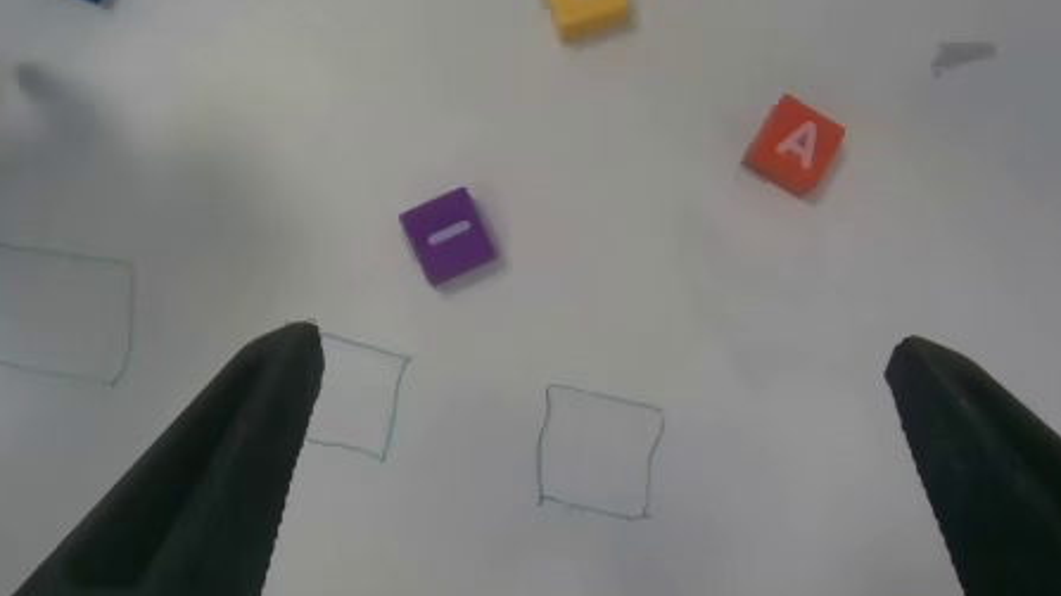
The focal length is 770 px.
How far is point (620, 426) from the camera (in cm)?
32.4
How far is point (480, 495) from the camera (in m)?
0.320
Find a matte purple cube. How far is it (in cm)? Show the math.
Pixel: (452, 250)
Edge pixels: (431, 200), (464, 271)
Apparent size = sqrt((464 - 431)**2 + (271 - 200)**2) = 78 px
Physical size ~ 3.1 cm
Distance from the camera = focal length * physical size / apparent size = 770 * 3.1 / 78 = 30.6 cm
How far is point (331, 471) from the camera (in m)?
0.318
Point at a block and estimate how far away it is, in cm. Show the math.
Pixel: (791, 153)
Edge pixels: (775, 181), (816, 111)
Apparent size = sqrt((816 - 775)**2 + (181 - 111)**2) = 81 px
Physical size ~ 3.2 cm
Distance from the camera = focal length * physical size / apparent size = 770 * 3.2 / 81 = 30.4 cm
